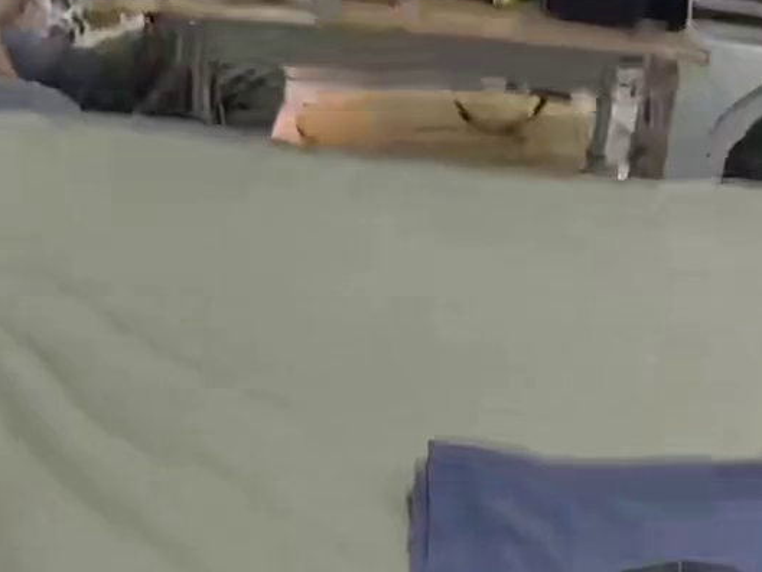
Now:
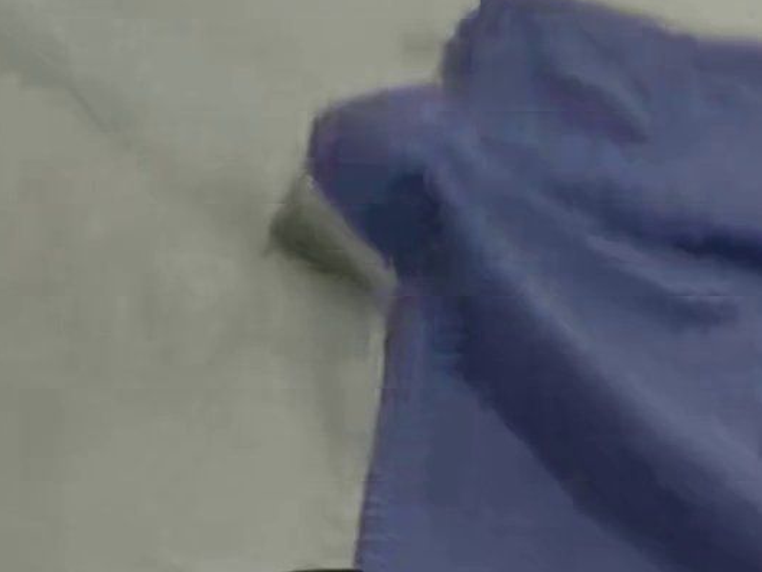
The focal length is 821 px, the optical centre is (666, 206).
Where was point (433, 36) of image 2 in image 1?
[398, 490]
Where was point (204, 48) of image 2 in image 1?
[246, 506]
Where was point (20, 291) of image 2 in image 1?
out of view
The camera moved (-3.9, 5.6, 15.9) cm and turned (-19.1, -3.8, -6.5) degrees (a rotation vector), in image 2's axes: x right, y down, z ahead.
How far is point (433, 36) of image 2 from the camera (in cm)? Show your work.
In image 1: (398, 490)
Lens distortion: too large to triangulate
Estimated depth ≈ 30.8 cm
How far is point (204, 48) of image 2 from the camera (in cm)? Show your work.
In image 1: (246, 506)
Lens distortion: too large to triangulate
Estimated depth ≈ 26.7 cm
